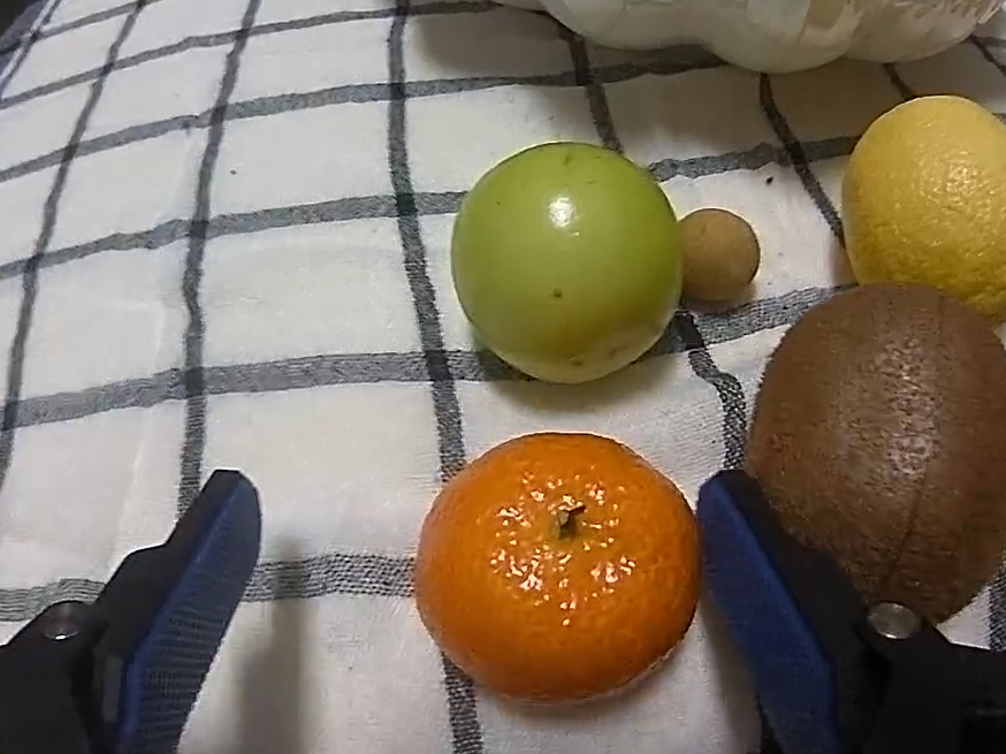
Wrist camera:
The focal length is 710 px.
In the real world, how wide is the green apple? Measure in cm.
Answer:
4.7
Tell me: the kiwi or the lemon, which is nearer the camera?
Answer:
kiwi
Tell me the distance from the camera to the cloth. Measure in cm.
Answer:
21.3
